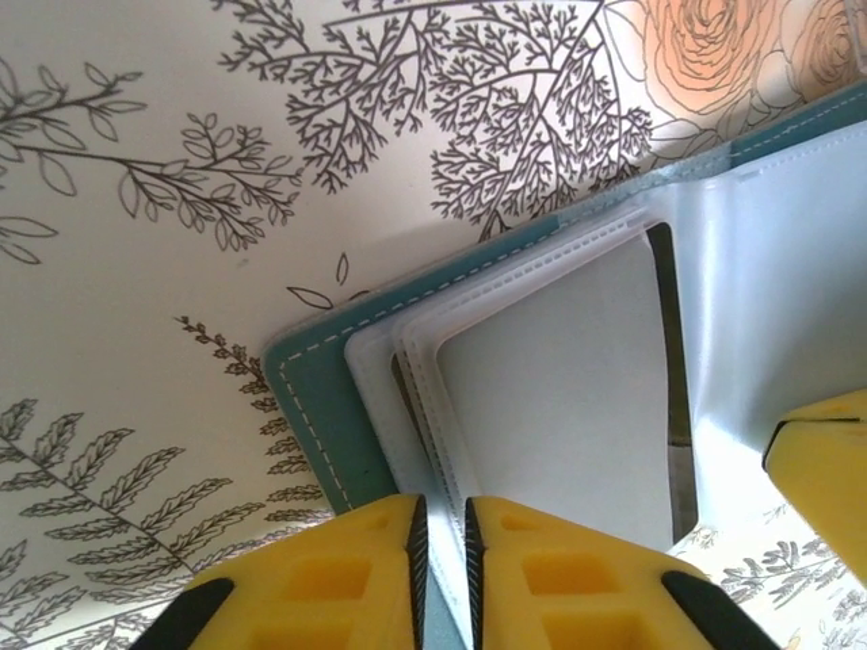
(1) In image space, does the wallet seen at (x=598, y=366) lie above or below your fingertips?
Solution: above
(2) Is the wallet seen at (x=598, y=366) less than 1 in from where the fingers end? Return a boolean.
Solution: false
